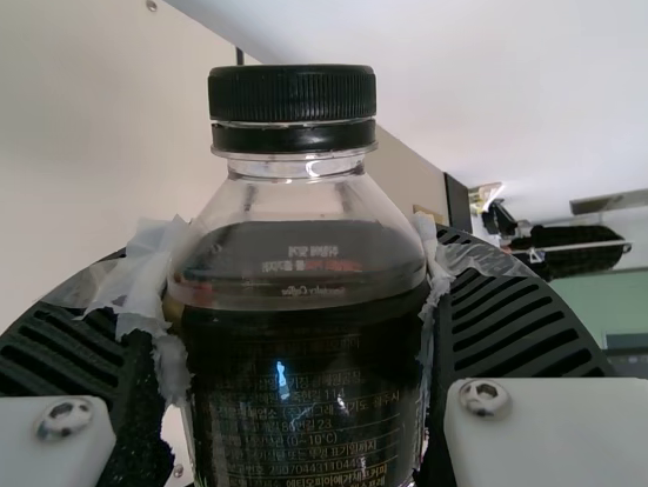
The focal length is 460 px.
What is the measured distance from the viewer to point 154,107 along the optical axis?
54.2 centimetres

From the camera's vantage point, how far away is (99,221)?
18.50 inches

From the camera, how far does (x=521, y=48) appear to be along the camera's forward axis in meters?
0.741

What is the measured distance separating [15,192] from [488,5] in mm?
638

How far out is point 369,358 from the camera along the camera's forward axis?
0.090 metres

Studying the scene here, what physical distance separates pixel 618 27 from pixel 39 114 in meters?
0.800

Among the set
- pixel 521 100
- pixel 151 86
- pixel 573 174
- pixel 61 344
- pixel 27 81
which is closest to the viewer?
pixel 61 344

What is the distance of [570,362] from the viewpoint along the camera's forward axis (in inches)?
3.04

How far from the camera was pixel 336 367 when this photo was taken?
89 millimetres

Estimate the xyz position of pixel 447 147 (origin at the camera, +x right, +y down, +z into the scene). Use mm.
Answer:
(313, -242, 1140)

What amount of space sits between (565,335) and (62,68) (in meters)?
0.517

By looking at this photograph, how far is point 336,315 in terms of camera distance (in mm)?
87

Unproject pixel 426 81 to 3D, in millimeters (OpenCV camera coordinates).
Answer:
(192, -304, 842)

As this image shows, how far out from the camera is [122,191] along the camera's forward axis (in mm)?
495

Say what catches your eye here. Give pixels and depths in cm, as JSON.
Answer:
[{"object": "coffee bottle", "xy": [302, 387], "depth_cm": 8.9}]

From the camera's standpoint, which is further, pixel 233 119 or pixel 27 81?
pixel 27 81

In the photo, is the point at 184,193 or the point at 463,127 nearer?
the point at 184,193

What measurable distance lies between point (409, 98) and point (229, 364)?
891 millimetres
